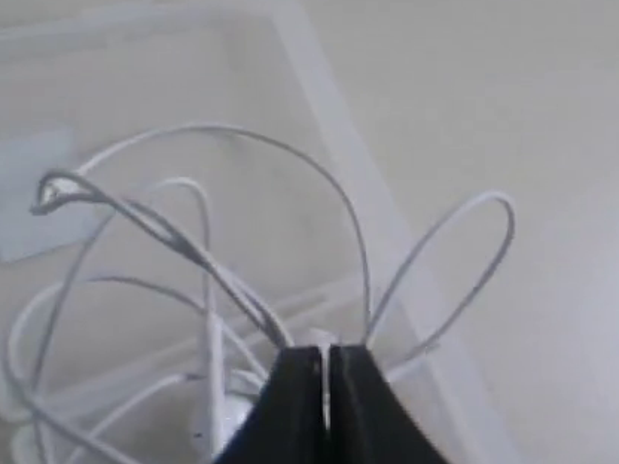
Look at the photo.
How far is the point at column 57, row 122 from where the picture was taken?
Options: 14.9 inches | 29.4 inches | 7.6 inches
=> 7.6 inches
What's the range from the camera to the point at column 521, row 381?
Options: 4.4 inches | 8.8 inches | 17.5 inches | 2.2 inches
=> 8.8 inches
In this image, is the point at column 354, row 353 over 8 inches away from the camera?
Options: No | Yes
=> No
